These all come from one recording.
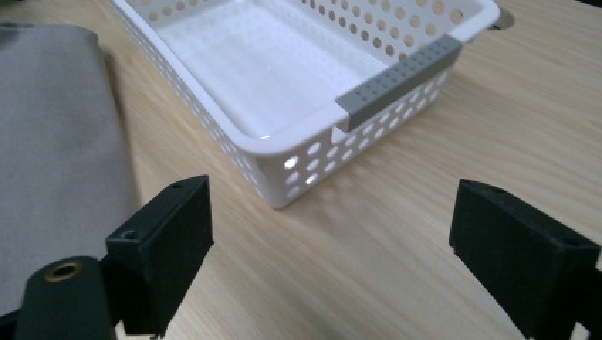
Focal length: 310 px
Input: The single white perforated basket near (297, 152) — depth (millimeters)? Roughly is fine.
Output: About 125 mm.
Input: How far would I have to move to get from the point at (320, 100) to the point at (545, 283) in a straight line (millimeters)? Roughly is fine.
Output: About 196 mm.
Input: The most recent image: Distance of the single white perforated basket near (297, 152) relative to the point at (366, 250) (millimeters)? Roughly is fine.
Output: About 82 mm.
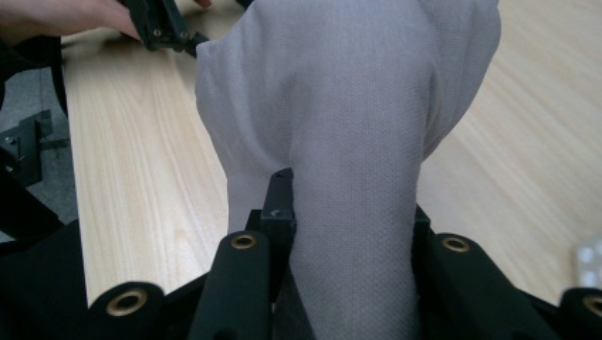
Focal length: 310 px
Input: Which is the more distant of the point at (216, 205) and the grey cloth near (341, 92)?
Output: The point at (216, 205).
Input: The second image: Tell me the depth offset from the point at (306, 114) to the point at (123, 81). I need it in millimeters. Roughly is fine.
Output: About 220 mm.
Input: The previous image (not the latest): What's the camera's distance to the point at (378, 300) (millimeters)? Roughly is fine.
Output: About 159 mm.
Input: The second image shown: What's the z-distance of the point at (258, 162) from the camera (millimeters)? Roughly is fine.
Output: About 129 mm.
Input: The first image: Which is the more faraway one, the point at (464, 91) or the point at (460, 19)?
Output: The point at (464, 91).
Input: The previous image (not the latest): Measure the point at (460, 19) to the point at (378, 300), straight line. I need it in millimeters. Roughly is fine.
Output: About 178 mm.
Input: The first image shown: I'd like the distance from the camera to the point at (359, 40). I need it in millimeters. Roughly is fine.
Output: About 270 mm.
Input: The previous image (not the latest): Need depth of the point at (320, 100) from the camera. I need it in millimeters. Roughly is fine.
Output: About 239 mm.
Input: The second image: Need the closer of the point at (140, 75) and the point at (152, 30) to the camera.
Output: The point at (152, 30).
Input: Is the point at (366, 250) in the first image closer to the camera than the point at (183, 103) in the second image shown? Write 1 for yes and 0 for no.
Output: 1
